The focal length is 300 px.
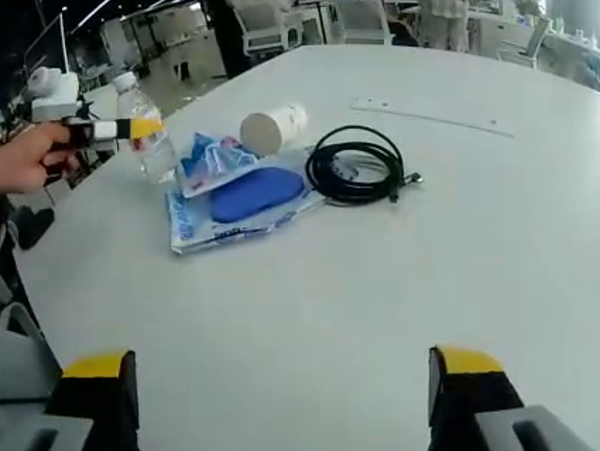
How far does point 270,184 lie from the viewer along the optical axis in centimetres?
33.9

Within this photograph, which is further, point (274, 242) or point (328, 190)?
point (328, 190)

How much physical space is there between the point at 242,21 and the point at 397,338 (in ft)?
10.704

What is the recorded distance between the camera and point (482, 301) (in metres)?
0.200

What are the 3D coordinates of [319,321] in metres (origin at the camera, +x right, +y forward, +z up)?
(0.016, 0.219, -0.073)

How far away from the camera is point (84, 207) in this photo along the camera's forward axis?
1.392 feet

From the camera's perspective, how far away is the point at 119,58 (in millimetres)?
4240

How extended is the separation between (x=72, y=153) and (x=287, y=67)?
2.252 ft

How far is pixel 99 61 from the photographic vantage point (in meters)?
4.074

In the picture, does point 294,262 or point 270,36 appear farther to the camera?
point 270,36

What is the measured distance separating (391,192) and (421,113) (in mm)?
237

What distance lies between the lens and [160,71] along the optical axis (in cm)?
441.5

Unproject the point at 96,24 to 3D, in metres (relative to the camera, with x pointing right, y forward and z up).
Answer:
(-3.719, 3.644, 3.803)

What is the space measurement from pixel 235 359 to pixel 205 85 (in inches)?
168.92

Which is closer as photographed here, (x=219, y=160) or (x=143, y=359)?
(x=143, y=359)

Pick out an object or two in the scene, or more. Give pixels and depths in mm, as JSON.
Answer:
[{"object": "bottle", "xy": [157, 154], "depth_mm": 388}]

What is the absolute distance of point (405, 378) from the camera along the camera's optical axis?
174 millimetres

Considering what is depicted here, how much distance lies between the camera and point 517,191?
280 mm
